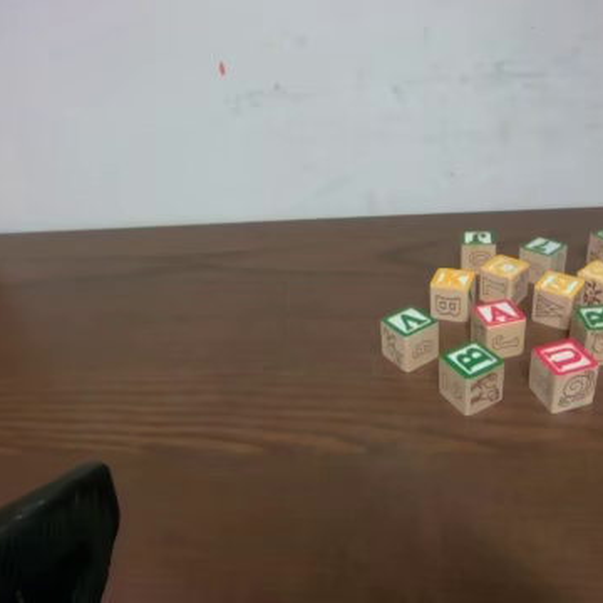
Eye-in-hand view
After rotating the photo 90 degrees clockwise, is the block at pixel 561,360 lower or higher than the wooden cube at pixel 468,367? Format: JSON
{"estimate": "lower"}
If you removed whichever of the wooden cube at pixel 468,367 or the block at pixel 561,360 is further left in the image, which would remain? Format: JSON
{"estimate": "the block"}
